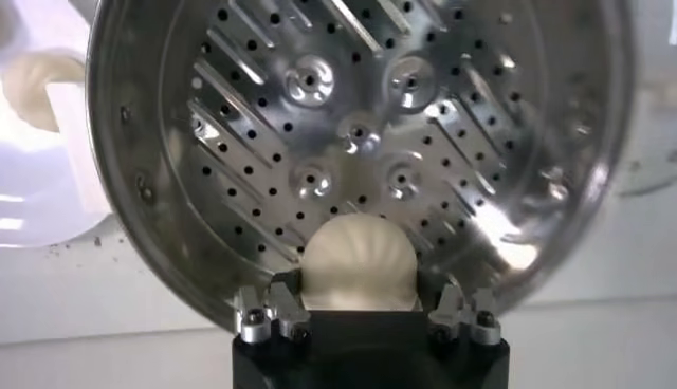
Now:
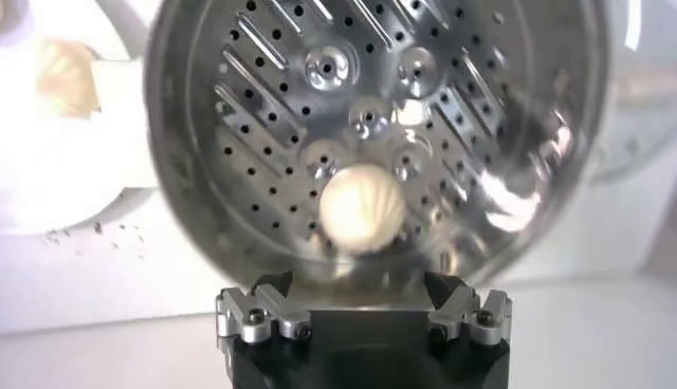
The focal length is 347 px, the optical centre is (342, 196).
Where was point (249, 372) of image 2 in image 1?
on the gripper
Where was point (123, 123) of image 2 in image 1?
hidden
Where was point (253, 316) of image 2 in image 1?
on the gripper
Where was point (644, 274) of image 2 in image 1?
out of view
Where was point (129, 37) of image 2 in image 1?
hidden
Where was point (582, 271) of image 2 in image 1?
[617, 361]
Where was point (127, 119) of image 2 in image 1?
hidden
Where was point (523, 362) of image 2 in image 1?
out of view
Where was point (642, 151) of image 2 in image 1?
out of view
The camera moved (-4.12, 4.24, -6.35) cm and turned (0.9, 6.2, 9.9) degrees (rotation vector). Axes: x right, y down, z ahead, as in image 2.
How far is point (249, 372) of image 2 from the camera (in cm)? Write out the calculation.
In image 1: it moves with the camera, so can't triangulate
Depth ≈ 13.0 cm
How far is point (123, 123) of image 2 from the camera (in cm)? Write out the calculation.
In image 1: hidden, so can't triangulate
Depth ≈ 38.8 cm
